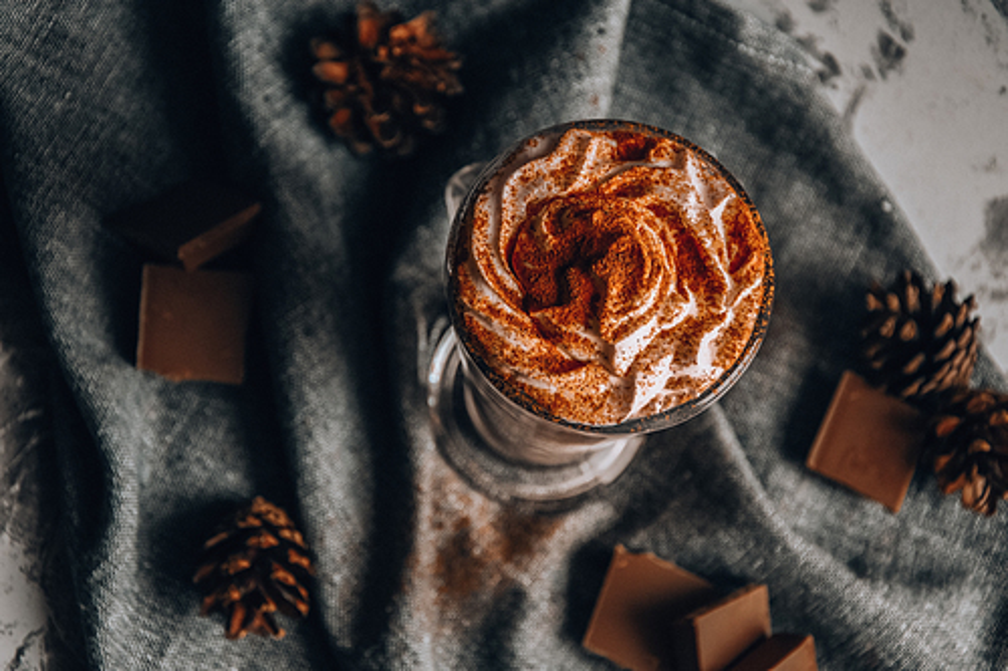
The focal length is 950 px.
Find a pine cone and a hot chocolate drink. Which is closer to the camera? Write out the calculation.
Pine cone: at (255, 571), depth ≈ 26.6 cm
Hot chocolate drink: at (609, 273), depth ≈ 20.4 cm
Compare the depths: 20.4 < 26.6
Answer: hot chocolate drink
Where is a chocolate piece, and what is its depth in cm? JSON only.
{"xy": [188, 222], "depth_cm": 26.5}
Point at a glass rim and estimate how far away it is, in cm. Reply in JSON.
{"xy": [676, 410], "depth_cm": 21.7}
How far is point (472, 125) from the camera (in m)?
0.28
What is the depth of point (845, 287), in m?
0.29
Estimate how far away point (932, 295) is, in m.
0.28
